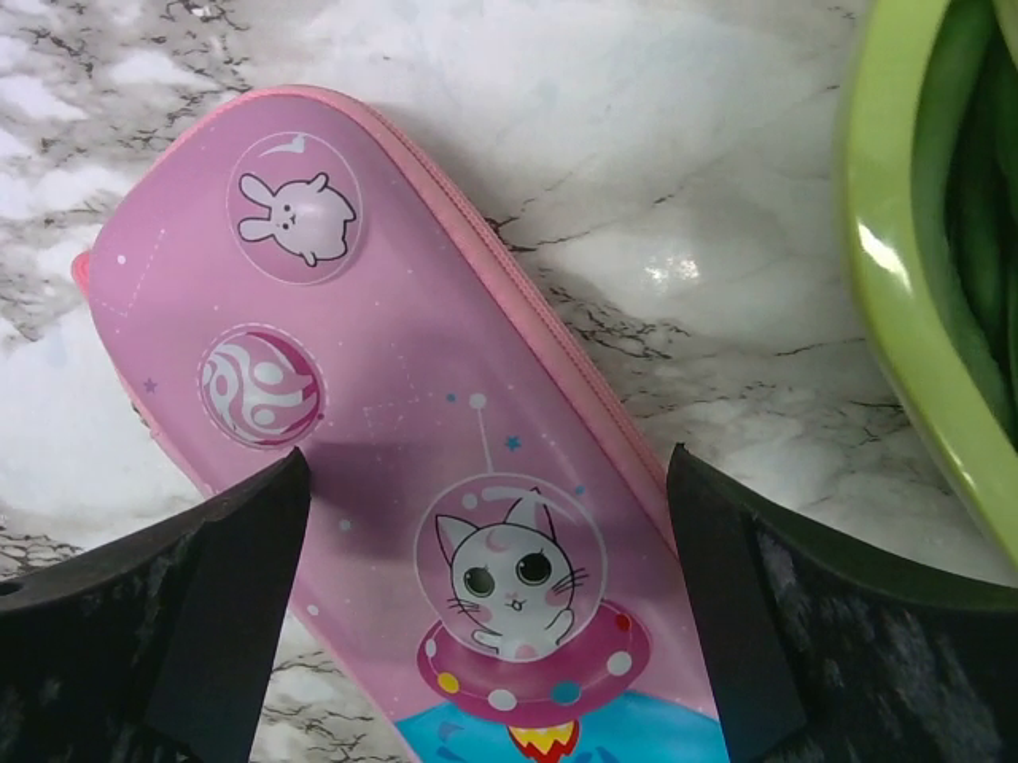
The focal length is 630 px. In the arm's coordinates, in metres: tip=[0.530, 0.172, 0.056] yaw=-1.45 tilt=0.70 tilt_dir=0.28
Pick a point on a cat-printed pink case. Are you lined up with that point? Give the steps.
Cat-printed pink case: pixel (398, 398)
Where the gripper would land if lowered vertically: (487, 467)
Offset right in the picture: about -0.019 m
Offset up in the picture: about 0.017 m
Picture right, in the arm's axes = (cos(yaw), sin(yaw)) = (cos(-1.45), sin(-1.45)) = (0.121, -0.993)
Picture up, in the arm's axes = (-sin(yaw), cos(yaw)) = (0.993, 0.121)
Move = offset right * picture right + offset up * picture up = -0.019 * (0.121, -0.993) + 0.017 * (0.993, 0.121) = (0.015, 0.021) m
Target = tip + move = (0.530, 0.172) + (0.015, 0.021) = (0.545, 0.193) m
Length of the move = sqrt(0.015^2 + 0.021^2) = 0.026 m
Lined up (within 0.02 m)? 0.026 >= 0.02, so no
